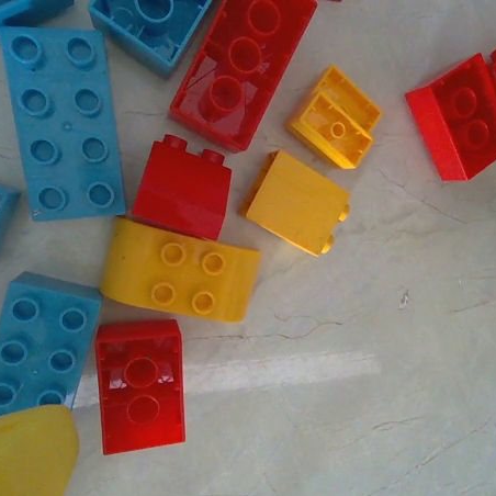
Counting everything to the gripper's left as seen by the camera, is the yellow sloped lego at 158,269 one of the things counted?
yes
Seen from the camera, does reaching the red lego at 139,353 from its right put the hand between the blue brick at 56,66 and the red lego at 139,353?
no
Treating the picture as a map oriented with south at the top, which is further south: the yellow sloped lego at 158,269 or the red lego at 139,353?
the yellow sloped lego
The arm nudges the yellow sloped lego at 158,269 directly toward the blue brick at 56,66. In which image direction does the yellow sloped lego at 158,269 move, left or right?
left
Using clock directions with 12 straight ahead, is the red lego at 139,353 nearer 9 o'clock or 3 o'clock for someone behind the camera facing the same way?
9 o'clock
